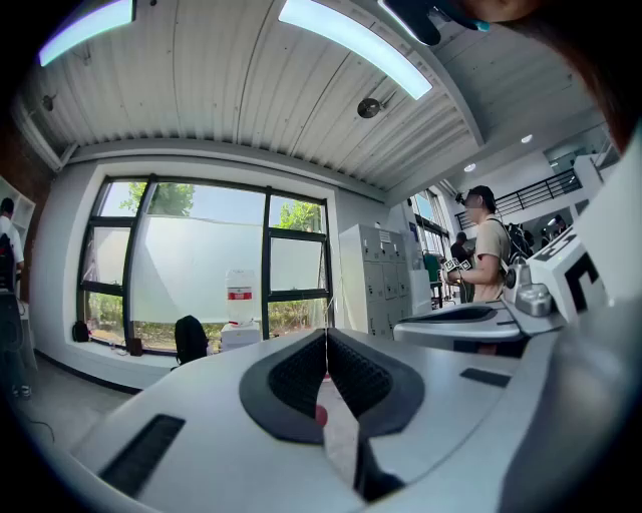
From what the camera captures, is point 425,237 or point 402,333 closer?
point 402,333

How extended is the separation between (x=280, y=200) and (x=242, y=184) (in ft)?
1.920

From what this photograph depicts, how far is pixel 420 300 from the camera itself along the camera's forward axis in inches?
76.72

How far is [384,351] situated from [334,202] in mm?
2257

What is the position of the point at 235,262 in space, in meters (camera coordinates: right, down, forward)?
(-1.039, 0.097, 1.672)

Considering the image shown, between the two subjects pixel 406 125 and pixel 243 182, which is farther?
pixel 243 182

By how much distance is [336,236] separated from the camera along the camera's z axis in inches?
82.23

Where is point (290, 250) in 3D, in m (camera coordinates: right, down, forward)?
(-0.426, -0.040, 2.020)

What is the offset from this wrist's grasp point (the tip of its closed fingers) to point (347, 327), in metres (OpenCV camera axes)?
(0.308, 0.851, 1.634)

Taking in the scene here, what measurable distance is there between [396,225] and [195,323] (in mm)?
3433

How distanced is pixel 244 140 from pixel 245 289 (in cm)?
174.9

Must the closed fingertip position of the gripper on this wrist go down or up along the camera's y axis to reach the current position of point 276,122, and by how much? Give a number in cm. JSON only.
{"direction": "up", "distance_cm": 150.1}

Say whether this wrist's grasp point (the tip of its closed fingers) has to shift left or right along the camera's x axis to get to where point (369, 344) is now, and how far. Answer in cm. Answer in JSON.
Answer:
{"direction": "right", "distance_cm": 2.0}

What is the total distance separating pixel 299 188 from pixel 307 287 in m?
1.426

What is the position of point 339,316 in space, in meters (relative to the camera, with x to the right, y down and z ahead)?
(0.233, 0.824, 1.908)

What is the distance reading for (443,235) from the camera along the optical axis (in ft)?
16.084

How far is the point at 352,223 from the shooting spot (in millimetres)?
2220

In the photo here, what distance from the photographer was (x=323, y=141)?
165.2 cm

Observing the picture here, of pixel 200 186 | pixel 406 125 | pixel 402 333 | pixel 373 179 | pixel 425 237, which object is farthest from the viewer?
pixel 425 237

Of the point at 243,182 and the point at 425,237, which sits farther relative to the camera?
the point at 425,237

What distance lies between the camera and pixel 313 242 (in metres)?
2.216

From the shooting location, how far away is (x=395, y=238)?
1961 millimetres

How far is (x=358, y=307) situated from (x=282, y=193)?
1.856 meters

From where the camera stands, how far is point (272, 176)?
5.931 feet

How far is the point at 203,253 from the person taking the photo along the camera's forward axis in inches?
59.52

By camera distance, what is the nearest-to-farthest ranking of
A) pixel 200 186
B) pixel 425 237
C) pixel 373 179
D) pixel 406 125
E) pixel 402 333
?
pixel 402 333 → pixel 406 125 → pixel 200 186 → pixel 373 179 → pixel 425 237

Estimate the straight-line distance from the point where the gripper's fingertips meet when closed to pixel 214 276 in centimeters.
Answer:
190.4
